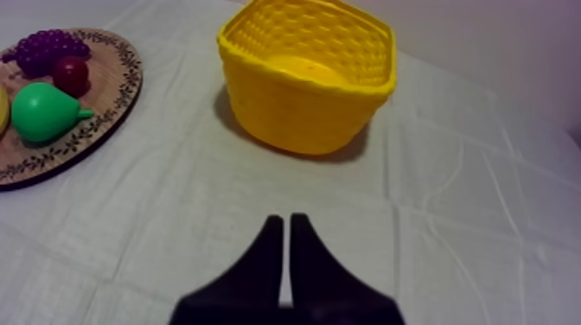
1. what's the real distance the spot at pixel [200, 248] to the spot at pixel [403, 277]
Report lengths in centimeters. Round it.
19 centimeters.
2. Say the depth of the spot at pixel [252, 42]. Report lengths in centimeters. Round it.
39 centimeters.
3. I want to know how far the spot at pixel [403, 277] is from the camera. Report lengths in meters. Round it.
0.29 meters.
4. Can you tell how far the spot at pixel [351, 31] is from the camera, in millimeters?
431 millimeters.
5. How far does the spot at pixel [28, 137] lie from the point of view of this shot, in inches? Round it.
10 inches.
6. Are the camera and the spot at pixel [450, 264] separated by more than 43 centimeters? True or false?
False.
